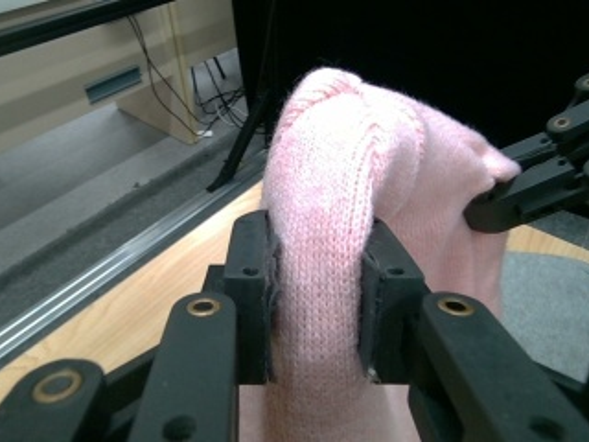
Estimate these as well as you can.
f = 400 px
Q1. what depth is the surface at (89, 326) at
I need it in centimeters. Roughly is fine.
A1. Roughly 41 cm

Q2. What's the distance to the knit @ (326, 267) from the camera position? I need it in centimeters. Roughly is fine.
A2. Roughly 9 cm

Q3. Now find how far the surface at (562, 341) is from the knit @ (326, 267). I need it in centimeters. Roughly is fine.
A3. Roughly 42 cm

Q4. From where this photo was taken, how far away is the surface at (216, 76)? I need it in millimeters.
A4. Roughly 2134 mm

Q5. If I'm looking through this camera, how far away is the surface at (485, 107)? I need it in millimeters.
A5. Roughly 1230 mm

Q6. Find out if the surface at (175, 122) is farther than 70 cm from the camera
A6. Yes

